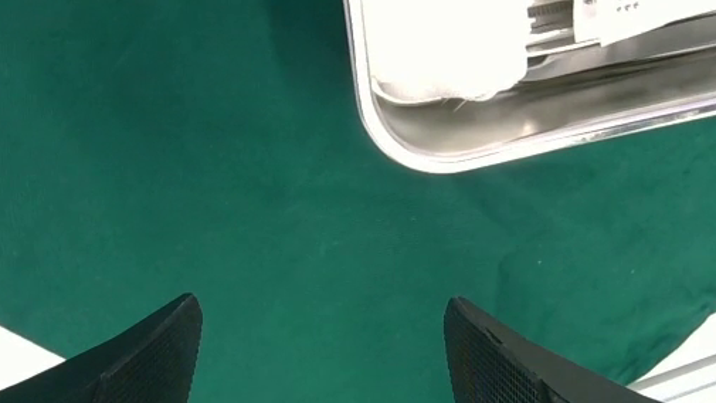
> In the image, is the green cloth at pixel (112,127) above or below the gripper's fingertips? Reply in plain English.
In the image, the green cloth at pixel (112,127) is above the gripper's fingertips.
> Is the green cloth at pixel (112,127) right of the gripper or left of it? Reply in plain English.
It's left for the green cloth at pixel (112,127).
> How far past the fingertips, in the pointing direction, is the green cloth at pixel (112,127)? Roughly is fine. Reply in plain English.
7 cm more.
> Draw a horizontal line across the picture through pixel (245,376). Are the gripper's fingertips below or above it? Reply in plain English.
In the picture, the gripper's fingertips are above pixel (245,376).
